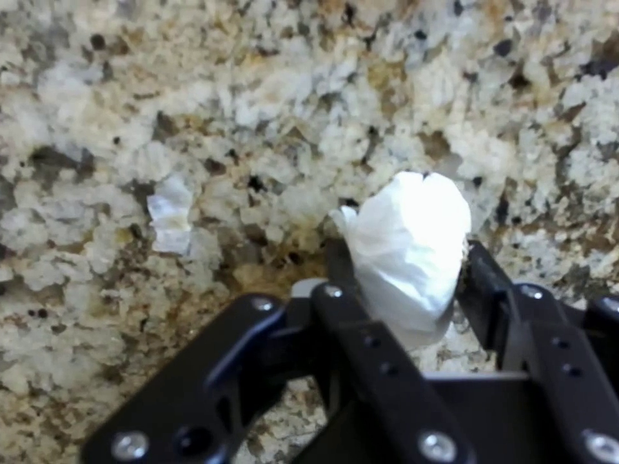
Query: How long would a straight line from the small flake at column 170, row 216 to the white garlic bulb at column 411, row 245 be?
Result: 0.09 m
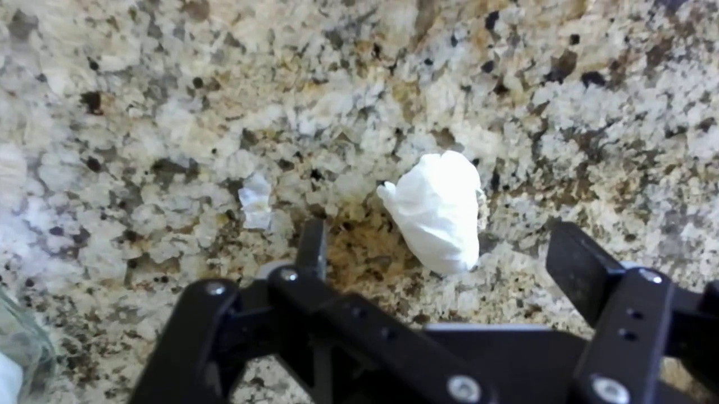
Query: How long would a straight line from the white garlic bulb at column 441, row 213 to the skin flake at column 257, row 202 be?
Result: 0.09 m
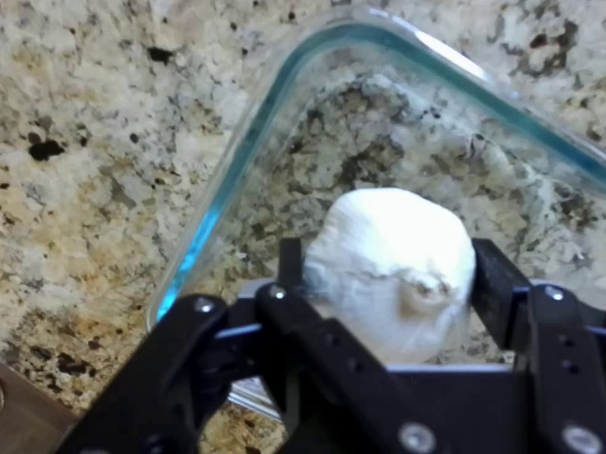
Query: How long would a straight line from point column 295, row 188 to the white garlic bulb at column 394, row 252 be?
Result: 0.10 m
